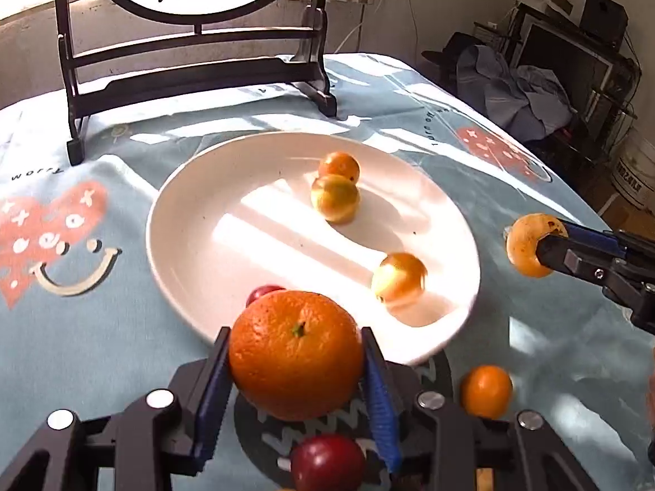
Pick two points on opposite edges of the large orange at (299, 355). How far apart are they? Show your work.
Physical size ≈ 4.2 cm
Edge pixels: (229, 355), (363, 355)
Apparent size = 363 - 229 = 134 px
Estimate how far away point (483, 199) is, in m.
0.340
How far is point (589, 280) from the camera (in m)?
0.127
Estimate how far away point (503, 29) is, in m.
1.129
